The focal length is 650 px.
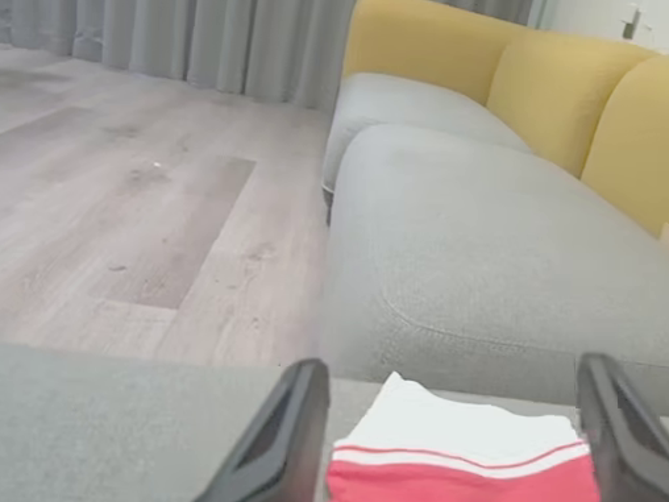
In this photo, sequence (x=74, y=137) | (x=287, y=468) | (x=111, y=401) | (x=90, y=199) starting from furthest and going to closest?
(x=74, y=137) → (x=90, y=199) → (x=111, y=401) → (x=287, y=468)

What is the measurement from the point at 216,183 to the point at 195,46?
6.058ft

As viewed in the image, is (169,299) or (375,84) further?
(375,84)

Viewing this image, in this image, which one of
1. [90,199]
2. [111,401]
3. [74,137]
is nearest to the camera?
[111,401]

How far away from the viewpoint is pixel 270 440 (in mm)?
87

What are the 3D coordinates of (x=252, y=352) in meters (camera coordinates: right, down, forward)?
(-0.143, 0.182, 1.179)

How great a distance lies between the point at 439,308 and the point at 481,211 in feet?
1.060

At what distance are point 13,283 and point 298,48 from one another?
106.63 inches

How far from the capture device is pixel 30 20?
368.4 cm

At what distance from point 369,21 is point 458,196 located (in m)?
2.018

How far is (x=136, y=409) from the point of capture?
0.375m

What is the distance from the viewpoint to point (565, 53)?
1.917 metres

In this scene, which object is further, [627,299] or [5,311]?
[5,311]

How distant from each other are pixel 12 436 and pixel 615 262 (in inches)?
29.26

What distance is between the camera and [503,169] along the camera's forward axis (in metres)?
1.305

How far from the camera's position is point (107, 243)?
5.024ft

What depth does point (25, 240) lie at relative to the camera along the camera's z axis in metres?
1.470

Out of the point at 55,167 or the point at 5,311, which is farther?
the point at 55,167

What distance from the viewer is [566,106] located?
5.815 feet

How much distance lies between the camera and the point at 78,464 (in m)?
0.323

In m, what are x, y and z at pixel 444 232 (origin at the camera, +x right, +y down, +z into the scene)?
(0.143, -0.024, 0.835)

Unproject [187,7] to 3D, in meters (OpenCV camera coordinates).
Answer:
(-0.736, -1.250, 3.642)

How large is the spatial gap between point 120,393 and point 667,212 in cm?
110.4
